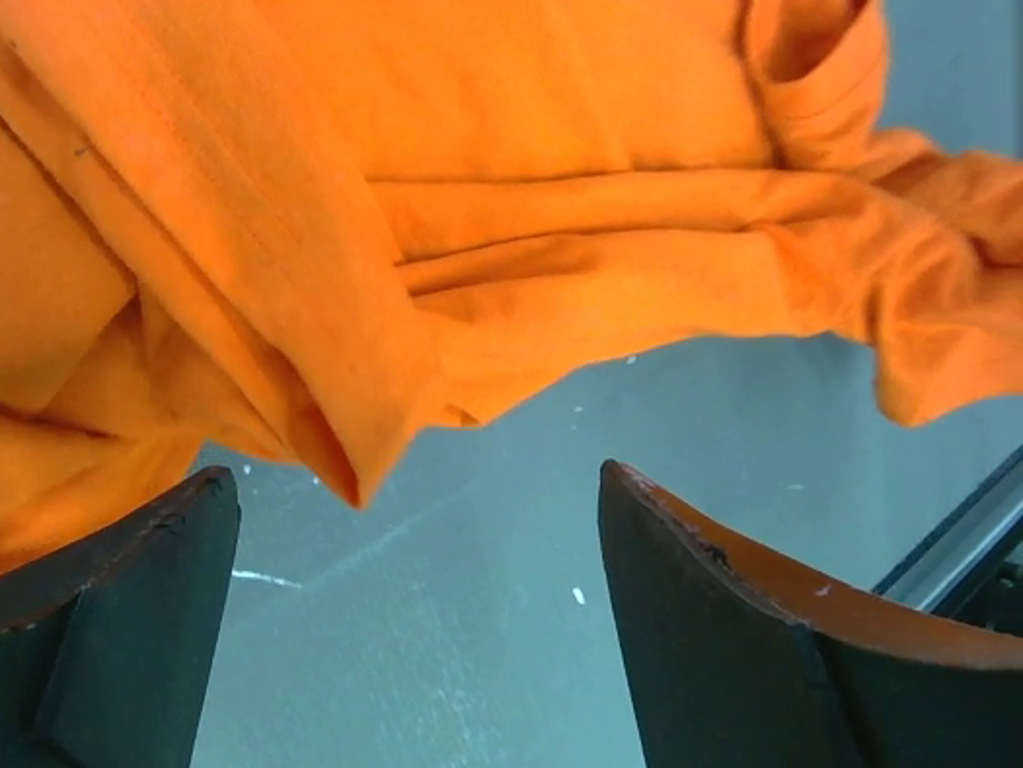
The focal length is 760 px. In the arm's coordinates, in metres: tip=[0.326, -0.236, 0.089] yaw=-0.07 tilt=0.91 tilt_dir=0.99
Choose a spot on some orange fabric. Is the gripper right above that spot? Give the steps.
Orange fabric: at (275, 188)
Spot straight below the gripper: (364, 463)
Error right in the picture ≈ -0.018 m
Error up in the picture ≈ 0.058 m
Picture right, in the arm's axes = (cos(yaw), sin(yaw)) = (cos(-0.07), sin(-0.07)) = (0.998, -0.070)
Picture up, in the arm's axes = (-sin(yaw), cos(yaw)) = (0.070, 0.998)
Move = error right · picture right + error up · picture up = -0.018 · (0.998, -0.070) + 0.058 · (0.070, 0.998) = (-0.014, 0.059) m
Goal = tip + move = (0.326, -0.236) + (-0.014, 0.059) = (0.312, -0.177) m
Length of the move = √((-0.014)² + 0.059²) = 0.061 m
Lined up (within 0.02 m)? 0.061 ≥ 0.02, so no
